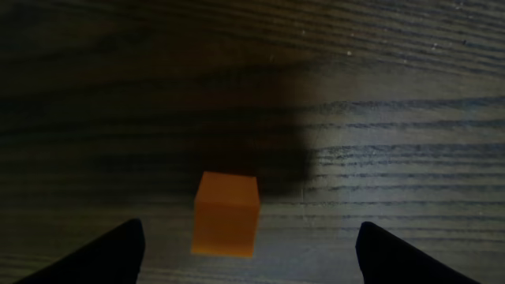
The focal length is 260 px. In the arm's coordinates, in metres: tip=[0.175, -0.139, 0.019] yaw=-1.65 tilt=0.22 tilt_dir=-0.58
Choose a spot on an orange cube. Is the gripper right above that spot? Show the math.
Orange cube: at (226, 214)
Spot straight below the gripper: (247, 231)
Error right in the image: about -0.008 m
Error up in the image: about 0.007 m
Image right, in the arm's axes = (cos(yaw), sin(yaw)) = (cos(-1.65), sin(-1.65)) = (-0.079, -0.997)
Image up, in the arm's axes = (-sin(yaw), cos(yaw)) = (0.997, -0.079)
Move = error right * image right + error up * image up = -0.008 * (-0.079, -0.997) + 0.007 * (0.997, -0.079) = (0.008, 0.007) m
Goal = tip + move = (0.175, -0.139) + (0.008, 0.007) = (0.183, -0.132) m
Length of the move = sqrt(0.008^2 + 0.007^2) = 0.011 m
Lined up (within 0.02 m)? 0.011 < 0.02, so yes
